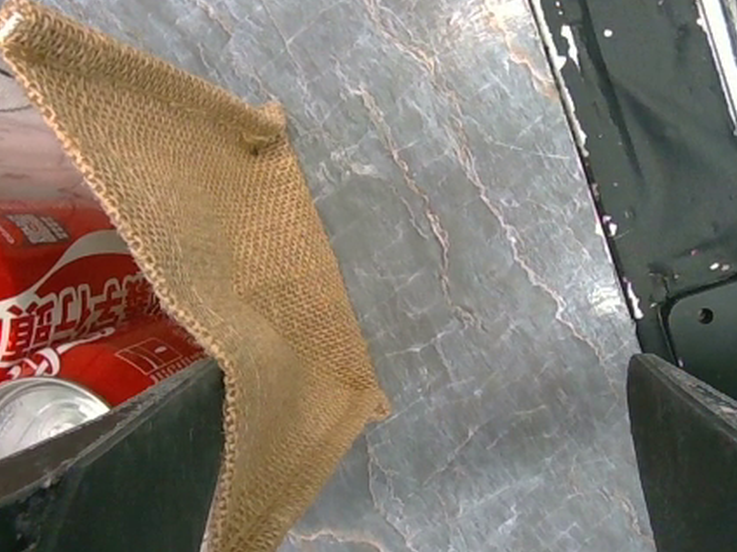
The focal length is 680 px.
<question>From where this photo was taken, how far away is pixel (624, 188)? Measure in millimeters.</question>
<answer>The estimated depth of pixel (624, 188) from the camera is 263 mm.</answer>
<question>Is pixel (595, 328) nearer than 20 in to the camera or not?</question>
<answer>Yes</answer>
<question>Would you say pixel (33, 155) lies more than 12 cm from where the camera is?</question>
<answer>Yes</answer>
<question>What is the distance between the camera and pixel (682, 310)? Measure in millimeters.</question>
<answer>Pixel (682, 310) appears at a camera distance of 260 mm.</answer>
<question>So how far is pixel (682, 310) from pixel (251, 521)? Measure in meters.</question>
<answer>The actual distance between pixel (682, 310) and pixel (251, 521) is close to 0.186 m.</answer>
